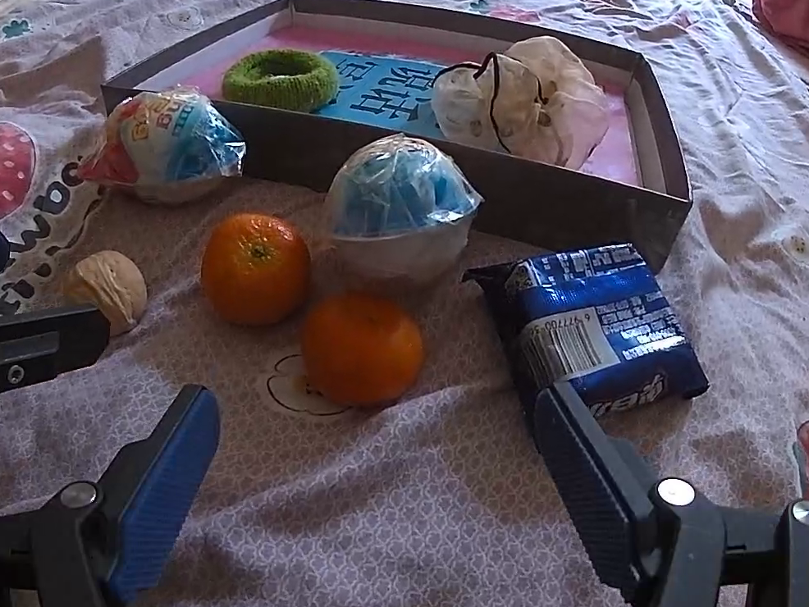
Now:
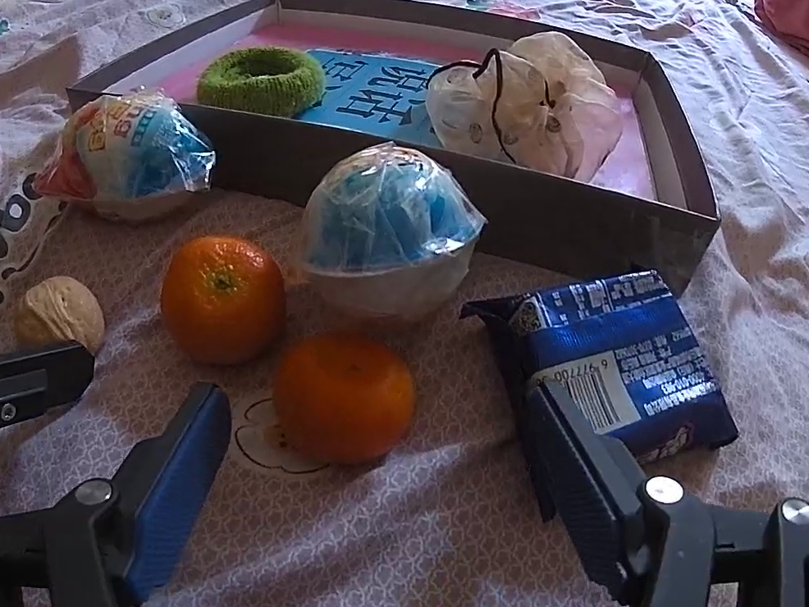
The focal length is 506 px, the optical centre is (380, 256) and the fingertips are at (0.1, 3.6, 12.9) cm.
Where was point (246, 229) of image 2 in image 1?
[274, 210]
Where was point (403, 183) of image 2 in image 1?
[412, 165]
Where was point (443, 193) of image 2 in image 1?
[445, 174]
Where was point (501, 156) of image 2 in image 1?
[498, 147]
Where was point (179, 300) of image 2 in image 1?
[219, 268]
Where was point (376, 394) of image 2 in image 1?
[389, 343]
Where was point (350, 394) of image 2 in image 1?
[367, 344]
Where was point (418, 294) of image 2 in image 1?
[425, 256]
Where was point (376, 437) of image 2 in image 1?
[389, 382]
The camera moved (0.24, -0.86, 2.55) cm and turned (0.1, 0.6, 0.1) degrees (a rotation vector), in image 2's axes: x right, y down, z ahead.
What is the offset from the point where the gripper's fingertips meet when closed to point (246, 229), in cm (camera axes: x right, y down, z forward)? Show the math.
Same point in image 1: (274, 210)
Lens distortion: small
Without the rotation = (274, 210) rotated by (-0.1, -0.6, -0.1) degrees = (268, 211)
Parallax in x = 268 − 246 = 22 px
Pixels from centre = 268 − 380 = -112 px
Depth = (focal length × move right − pixels from centre × move ahead) / parallax = (506 × 0.24 − (-112) × 2.55) / 22 = (121.44 − (-285.6)) / 22 = 407.04 / 22 = 18.5 cm
Right of the camera = (x − centre x) × depth / focal length = (246 − 380) × 18.5 / 506 = -4.9 cm
Down from the camera = (y − centre y) × depth / focal length = (229 − 256) × 18.5 / 506 = -1.0 cm
Offset = (right, down, depth) − fingertips = (-4.9, -1.0, 18.5) − (0.1, 3.6, 12.9) = (-5.0, -4.6, 5.6) cm
If I closed now, would that point be between the fingertips? no
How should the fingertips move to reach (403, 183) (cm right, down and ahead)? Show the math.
Same point in image 1: (412, 165)
Lens distortion: small
Without the rotation = (412, 165) rotated by (-0.1, -0.6, -0.1) degrees = (407, 166)
Parallax in y = 166 − 183 = -17 px
Pixels from centre = 166 − 256 = -90 px
Depth = (focal length × move down − pixels from centre × move ahead) / parallax = (506 × (-0.86) − (-90) × 2.55) / (-17) = (-435.16 − (-229.5)) / (-17) = -205.66 / (-17) = 12.1 cm
Right of the camera = (x − centre x) × depth / focal length = (403 − 380) × 12.1 / 506 = 0.6 cm
Down from the camera = (y − centre y) × depth / focal length = (183 − 256) × 12.1 / 506 = -1.7 cm
Offset = (right, down, depth) − fingertips = (0.6, -1.7, 12.1) − (0.1, 3.6, 12.9) = (0.5, -5.3, -0.8) cm
If I closed now, would that point be between the fingertips? no
